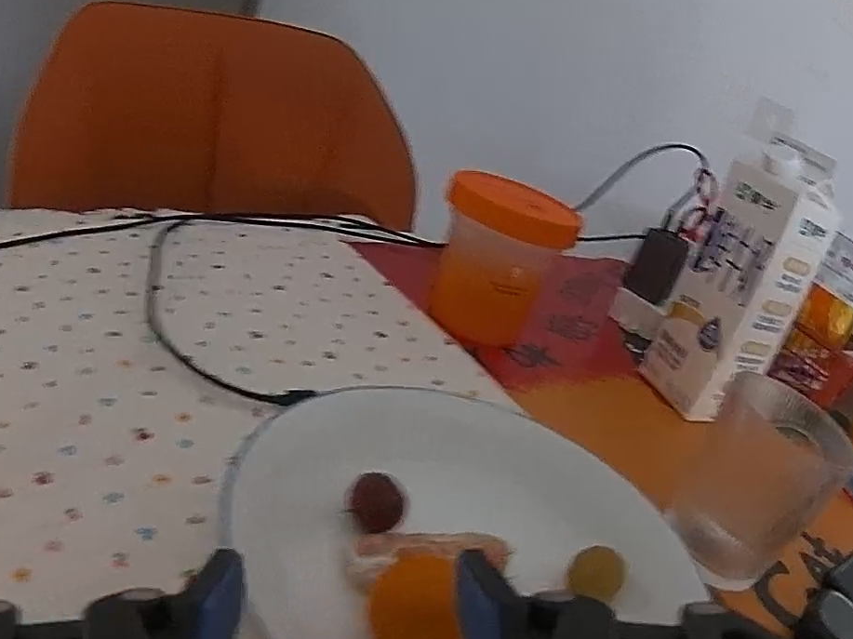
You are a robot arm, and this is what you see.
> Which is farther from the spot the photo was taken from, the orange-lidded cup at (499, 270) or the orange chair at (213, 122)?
That would be the orange chair.
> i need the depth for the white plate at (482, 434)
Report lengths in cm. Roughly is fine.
The depth is 33 centimeters.
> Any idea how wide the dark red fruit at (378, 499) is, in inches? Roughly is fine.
Something like 1 inch.
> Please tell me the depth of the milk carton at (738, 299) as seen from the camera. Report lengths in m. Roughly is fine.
It's 0.44 meters away.
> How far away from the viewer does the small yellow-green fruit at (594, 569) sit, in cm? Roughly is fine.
The camera is 28 centimeters from the small yellow-green fruit at (594, 569).
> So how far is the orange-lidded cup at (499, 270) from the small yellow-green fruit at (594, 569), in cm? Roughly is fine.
approx 25 centimeters
